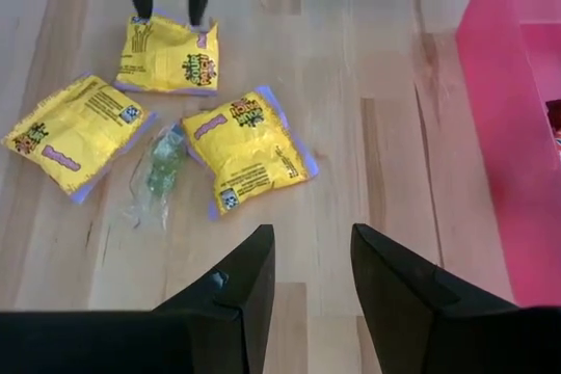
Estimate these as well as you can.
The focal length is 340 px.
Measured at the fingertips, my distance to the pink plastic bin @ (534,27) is 12.0 in.
